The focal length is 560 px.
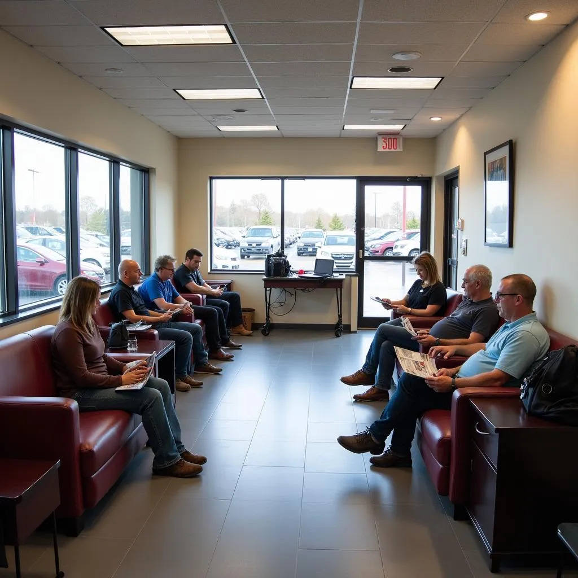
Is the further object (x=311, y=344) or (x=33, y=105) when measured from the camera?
(x=311, y=344)

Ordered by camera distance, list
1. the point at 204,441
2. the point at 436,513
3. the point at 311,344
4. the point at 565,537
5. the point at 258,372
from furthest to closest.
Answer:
the point at 311,344, the point at 258,372, the point at 204,441, the point at 436,513, the point at 565,537

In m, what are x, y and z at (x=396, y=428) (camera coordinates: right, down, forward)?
(0.65, 0.84, 3.40)

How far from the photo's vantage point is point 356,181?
26.7 ft

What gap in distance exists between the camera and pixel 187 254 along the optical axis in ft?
22.6

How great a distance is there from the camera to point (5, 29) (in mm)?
3635

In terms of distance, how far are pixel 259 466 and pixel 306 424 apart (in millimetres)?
795

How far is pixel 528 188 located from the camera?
420cm

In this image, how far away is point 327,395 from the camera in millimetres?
4914

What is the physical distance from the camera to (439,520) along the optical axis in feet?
9.29

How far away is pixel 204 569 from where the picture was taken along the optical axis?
239 cm

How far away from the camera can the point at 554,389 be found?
2.39 m

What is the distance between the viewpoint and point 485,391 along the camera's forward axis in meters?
2.72

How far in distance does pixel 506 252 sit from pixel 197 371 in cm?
313

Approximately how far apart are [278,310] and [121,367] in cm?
486

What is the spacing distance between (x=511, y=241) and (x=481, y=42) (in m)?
1.55

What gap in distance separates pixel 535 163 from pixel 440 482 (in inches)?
96.0

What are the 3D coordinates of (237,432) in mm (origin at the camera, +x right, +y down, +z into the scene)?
(-366, 1014, 4004)

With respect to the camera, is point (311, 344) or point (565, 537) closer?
point (565, 537)

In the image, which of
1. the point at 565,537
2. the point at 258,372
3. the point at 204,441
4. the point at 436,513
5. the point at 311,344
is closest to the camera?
the point at 565,537

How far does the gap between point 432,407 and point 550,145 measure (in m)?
1.95

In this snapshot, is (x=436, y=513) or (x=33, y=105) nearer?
(x=436, y=513)

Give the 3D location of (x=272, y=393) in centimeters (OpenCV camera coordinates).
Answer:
(-14, 92, 495)
